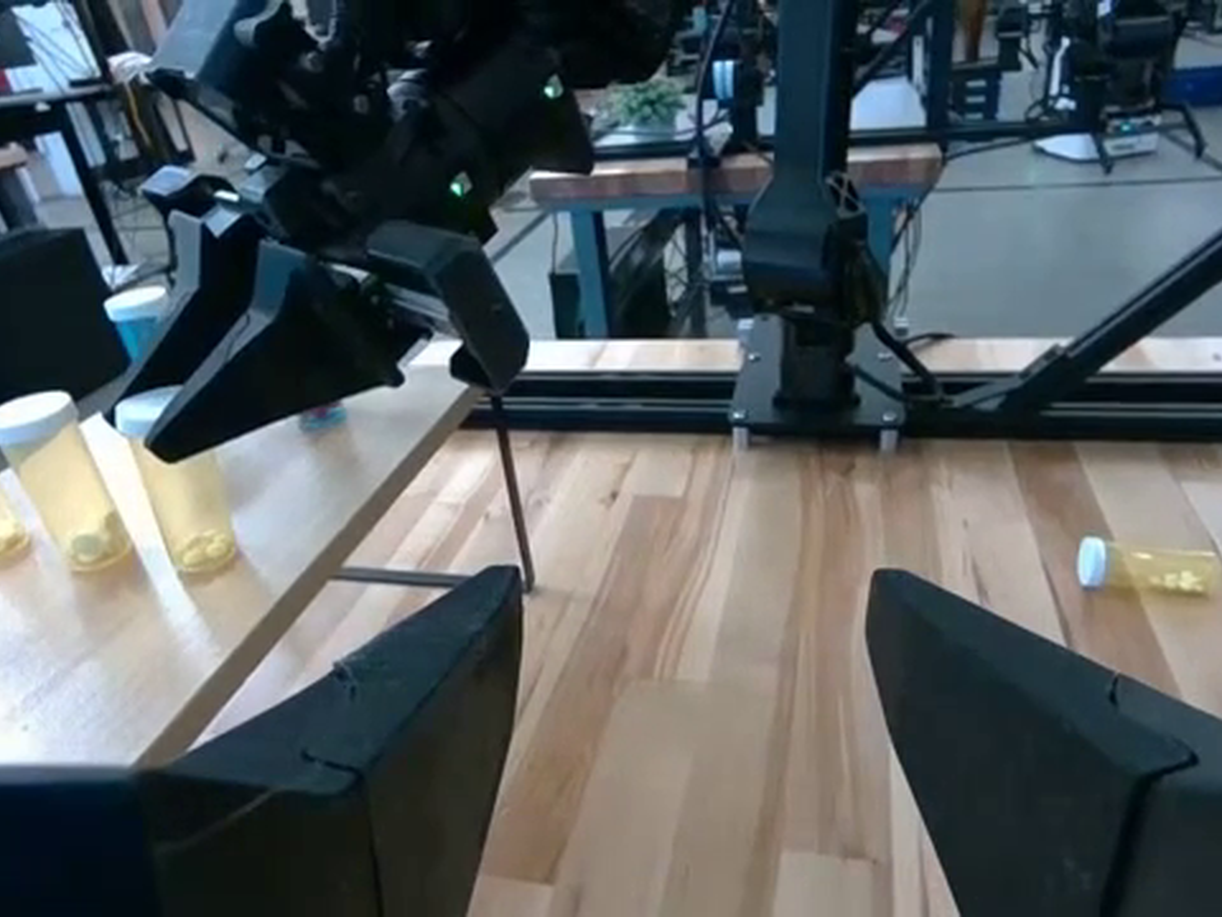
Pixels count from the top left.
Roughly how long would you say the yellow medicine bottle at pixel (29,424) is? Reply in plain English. Roughly 2.5 inches at its longest.
